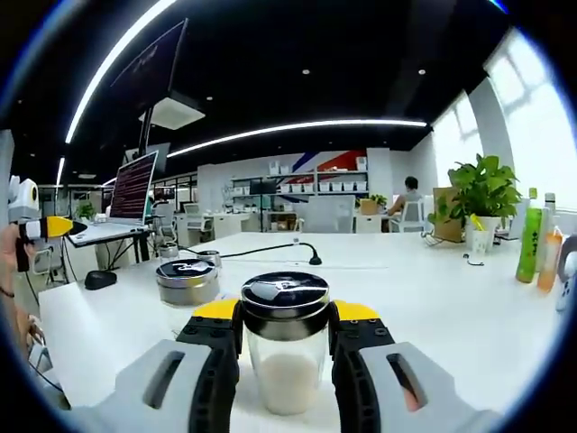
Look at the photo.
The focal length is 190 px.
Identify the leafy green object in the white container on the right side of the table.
It is a potted plant.
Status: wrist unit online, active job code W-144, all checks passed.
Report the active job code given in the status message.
W-144
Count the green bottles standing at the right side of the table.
Two green bottles
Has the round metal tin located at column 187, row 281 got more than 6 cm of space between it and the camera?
yes
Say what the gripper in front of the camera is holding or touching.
The gripper is holding a clear jar with a shiny metallic lid.
